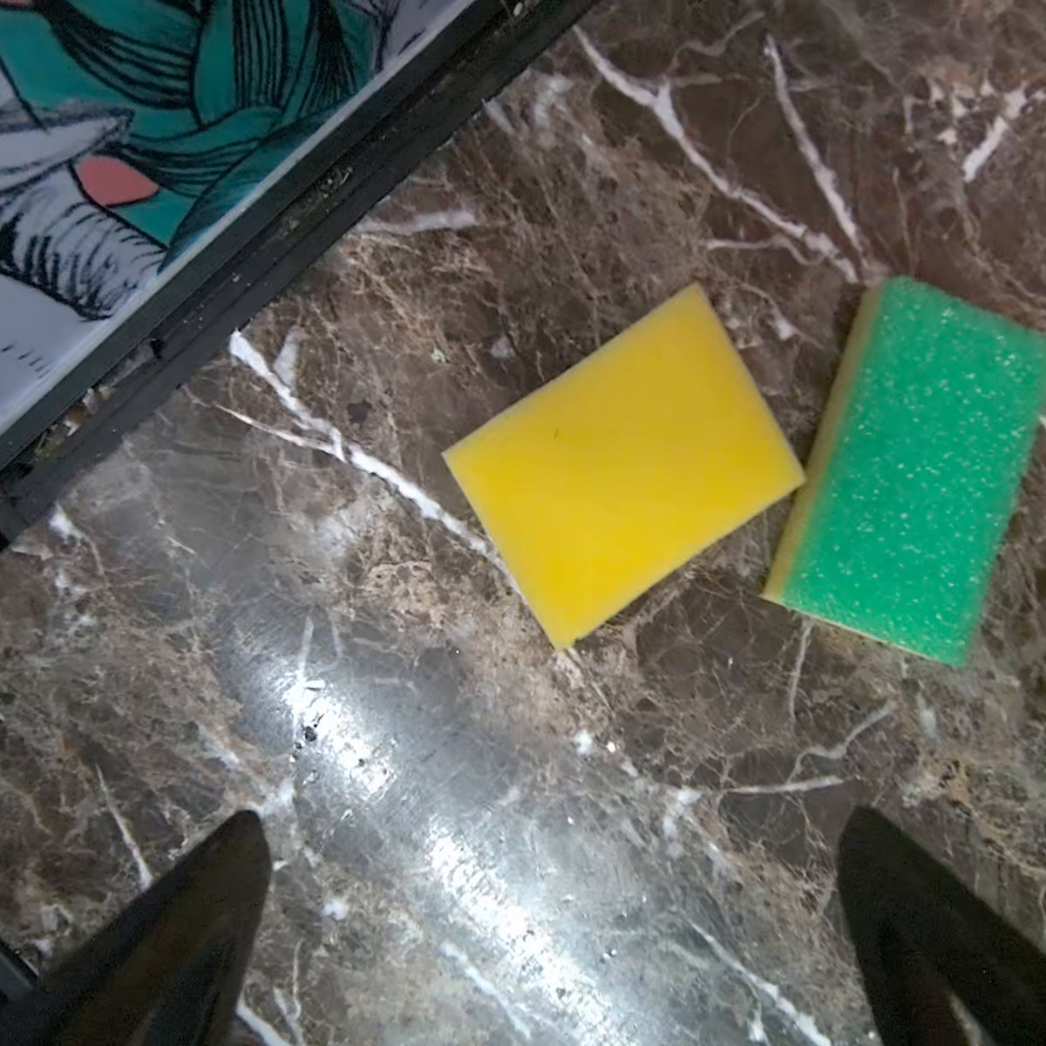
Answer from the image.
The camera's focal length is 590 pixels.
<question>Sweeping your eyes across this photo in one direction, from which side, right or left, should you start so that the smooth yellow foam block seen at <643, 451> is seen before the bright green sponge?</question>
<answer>Left.</answer>
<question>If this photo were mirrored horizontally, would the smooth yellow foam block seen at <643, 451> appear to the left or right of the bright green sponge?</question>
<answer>Right.</answer>
